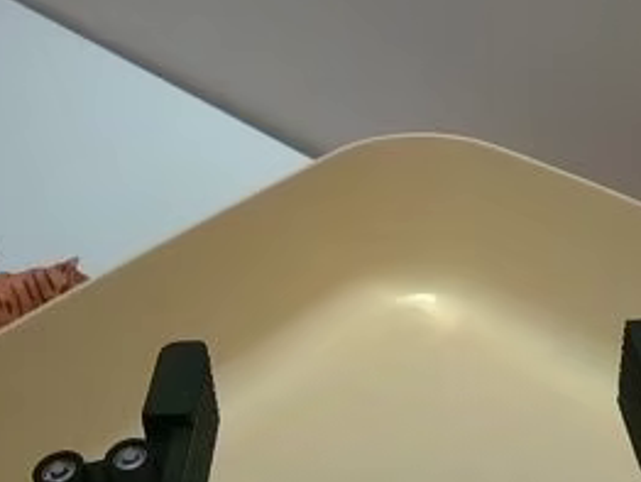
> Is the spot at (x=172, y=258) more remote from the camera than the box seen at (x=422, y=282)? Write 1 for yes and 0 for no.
0
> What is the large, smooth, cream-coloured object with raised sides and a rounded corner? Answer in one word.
Bin
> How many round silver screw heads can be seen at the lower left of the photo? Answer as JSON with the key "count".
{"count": 2}
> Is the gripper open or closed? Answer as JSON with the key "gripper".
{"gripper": "open"}
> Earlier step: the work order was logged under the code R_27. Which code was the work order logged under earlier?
The code was R_27.
